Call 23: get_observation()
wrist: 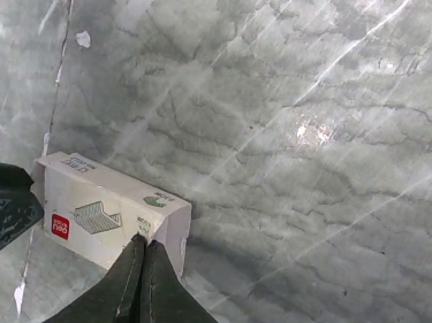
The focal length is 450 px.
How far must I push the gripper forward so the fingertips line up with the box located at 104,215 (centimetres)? 1.1 cm
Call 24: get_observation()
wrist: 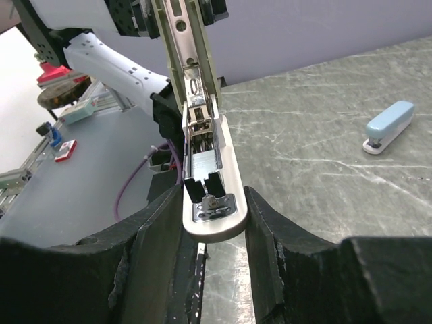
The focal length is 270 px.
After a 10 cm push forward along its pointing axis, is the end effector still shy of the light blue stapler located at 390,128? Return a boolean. true
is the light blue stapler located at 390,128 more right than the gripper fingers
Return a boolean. true
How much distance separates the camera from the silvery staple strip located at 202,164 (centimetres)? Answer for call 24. 11.9 cm
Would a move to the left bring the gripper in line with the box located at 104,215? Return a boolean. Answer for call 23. true
